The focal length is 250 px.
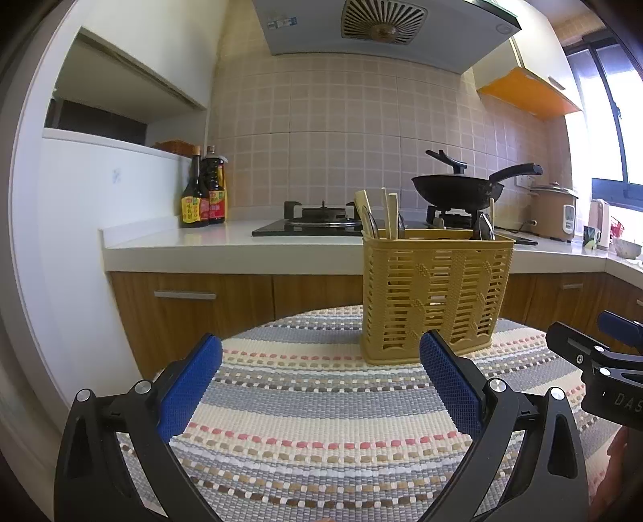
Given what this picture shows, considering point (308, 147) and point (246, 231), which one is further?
point (308, 147)

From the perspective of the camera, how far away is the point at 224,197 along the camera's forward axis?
82.5 cm

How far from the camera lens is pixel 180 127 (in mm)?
814

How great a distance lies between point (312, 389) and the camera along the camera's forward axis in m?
0.229

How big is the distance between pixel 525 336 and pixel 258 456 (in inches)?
14.85

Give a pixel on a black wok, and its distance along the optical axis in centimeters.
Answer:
(457, 190), 58.1 centimeters

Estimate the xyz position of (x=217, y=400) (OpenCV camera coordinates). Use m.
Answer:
(-0.105, 0.135, 0.206)

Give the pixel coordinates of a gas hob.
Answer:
[317,223]

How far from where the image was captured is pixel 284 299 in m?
0.428

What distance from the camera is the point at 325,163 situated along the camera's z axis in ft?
2.964

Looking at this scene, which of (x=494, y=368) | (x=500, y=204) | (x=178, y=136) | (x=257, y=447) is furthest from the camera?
(x=500, y=204)

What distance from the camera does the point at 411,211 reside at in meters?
0.949

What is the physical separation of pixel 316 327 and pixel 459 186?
1.749 feet

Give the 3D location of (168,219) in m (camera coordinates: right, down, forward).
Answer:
(-0.480, -0.147, 0.662)

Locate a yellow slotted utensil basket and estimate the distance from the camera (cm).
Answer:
(436, 296), 23.8 cm

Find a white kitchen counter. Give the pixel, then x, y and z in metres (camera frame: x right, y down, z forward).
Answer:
(225,245), at (-0.156, -0.034, 0.382)

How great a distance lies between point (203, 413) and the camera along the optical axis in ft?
0.611

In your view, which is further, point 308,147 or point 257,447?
point 308,147

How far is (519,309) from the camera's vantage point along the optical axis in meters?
0.441

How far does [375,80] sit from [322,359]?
41.91 inches

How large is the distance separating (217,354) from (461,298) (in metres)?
0.243
